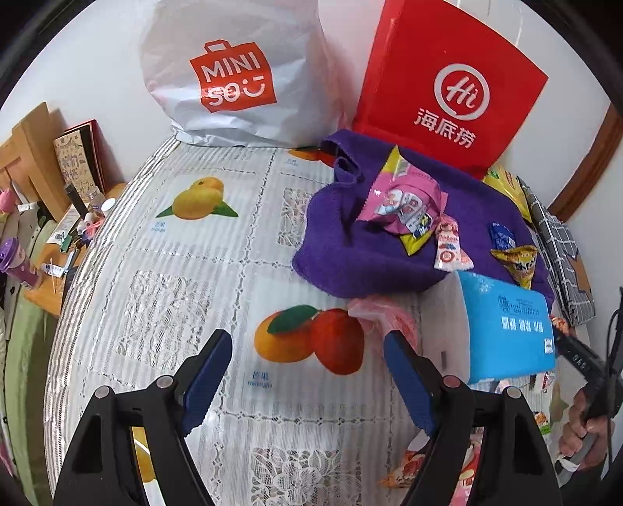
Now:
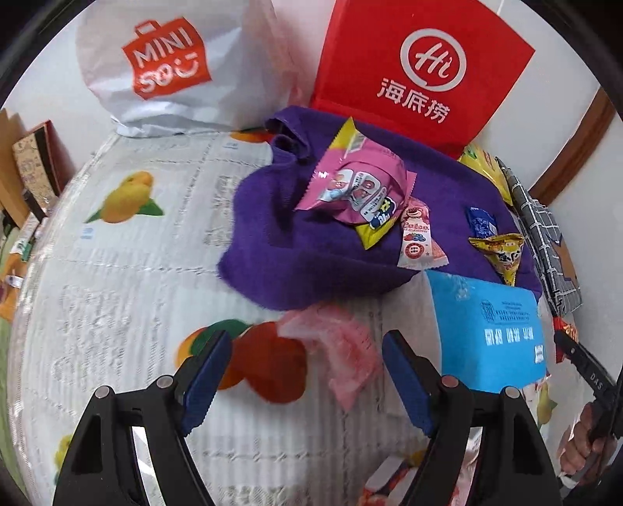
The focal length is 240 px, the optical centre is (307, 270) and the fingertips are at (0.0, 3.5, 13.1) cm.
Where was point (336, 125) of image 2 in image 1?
[385, 152]
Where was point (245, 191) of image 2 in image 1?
[315, 203]
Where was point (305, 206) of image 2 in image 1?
[365, 218]
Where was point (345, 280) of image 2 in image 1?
[394, 278]
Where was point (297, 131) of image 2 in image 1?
[349, 154]
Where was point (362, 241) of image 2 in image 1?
[405, 248]
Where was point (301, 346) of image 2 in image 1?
[360, 328]
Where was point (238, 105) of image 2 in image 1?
[298, 126]
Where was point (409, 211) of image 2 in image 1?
[442, 225]
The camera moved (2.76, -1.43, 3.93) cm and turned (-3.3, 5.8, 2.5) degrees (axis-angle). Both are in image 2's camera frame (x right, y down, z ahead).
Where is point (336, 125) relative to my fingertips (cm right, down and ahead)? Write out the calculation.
Same point in image 1: (385, 152)
Lens distortion: too large to triangulate
Estimated depth: about 24.2 cm
Right of the camera: about 3.4 cm
Down from the camera: about -17.0 cm
From the fingertips = (right, down, depth) - fingertips = (3.4, -17.0, 24.2) - (0.0, 3.5, 13.1) = (3.4, -20.5, 11.1) cm
Is that point where the fingertips would close? no
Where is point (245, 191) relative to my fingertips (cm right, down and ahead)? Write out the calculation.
Same point in image 1: (315, 203)
Lens distortion: too large to triangulate
Estimated depth: about 14.6 cm
Right of the camera: about -4.1 cm
Down from the camera: about -5.1 cm
From the fingertips = (right, down, depth) - fingertips = (-4.1, -5.1, 14.6) - (0.0, 3.5, 13.1) = (-4.1, -8.6, 1.5) cm
Is that point where the fingertips would close? no
